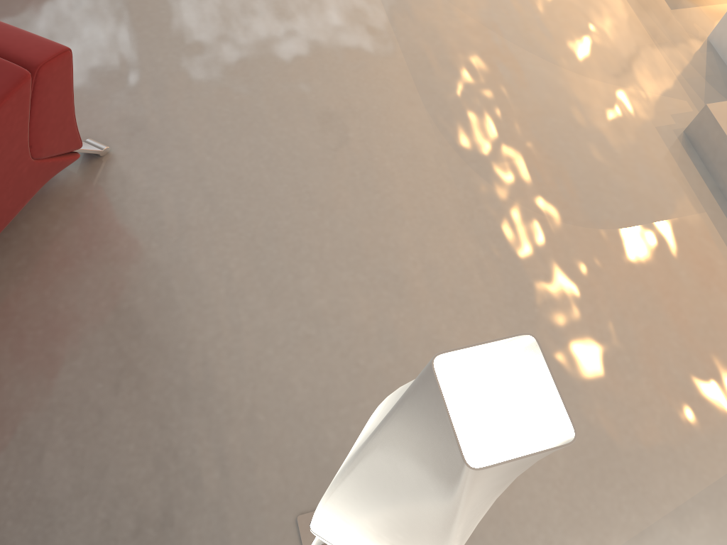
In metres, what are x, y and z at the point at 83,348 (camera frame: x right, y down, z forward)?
(-1.05, 0.29, 2.37)

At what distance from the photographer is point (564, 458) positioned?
7.77ft

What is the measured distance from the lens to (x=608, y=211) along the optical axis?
293 centimetres

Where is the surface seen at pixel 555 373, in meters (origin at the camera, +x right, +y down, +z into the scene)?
(0.77, 0.41, 2.52)

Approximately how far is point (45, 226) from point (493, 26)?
8.11 feet

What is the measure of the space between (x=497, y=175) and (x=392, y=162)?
1.63 feet

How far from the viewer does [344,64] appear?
10.5ft

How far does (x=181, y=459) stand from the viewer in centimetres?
222

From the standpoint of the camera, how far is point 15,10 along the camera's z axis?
312 centimetres

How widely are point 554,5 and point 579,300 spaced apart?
1866mm

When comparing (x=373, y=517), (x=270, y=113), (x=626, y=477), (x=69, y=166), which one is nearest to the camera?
(x=373, y=517)

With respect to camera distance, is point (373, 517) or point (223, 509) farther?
point (223, 509)

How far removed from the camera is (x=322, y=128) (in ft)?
9.78

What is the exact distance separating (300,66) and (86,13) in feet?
3.64

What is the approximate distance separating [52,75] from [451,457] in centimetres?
208

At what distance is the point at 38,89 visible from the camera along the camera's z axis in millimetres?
2098

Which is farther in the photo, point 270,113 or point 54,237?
point 270,113

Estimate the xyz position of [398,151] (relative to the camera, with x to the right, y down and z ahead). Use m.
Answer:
(0.17, -0.57, 2.96)

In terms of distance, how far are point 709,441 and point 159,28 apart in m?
3.12

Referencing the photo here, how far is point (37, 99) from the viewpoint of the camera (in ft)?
6.98

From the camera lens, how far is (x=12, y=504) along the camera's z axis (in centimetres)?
210

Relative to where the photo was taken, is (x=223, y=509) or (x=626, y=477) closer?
(x=223, y=509)

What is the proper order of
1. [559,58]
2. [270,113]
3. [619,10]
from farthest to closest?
1. [619,10]
2. [559,58]
3. [270,113]
